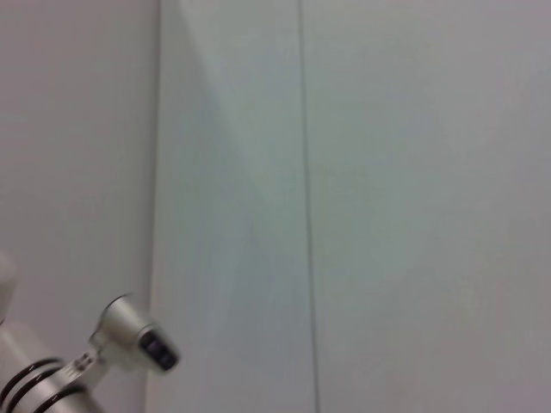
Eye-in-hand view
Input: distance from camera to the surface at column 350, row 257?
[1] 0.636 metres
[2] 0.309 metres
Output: [1] 0.636 metres
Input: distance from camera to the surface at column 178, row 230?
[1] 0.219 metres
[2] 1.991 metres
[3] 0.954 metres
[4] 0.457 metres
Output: [3] 0.954 metres
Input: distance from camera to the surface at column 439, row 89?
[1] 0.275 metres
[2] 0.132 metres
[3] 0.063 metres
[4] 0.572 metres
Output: [4] 0.572 metres
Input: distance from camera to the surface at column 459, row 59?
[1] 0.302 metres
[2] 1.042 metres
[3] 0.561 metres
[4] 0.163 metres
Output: [3] 0.561 metres
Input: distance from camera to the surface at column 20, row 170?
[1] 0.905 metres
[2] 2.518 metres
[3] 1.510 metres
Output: [1] 0.905 metres
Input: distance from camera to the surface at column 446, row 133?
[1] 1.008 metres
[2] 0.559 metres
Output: [2] 0.559 metres
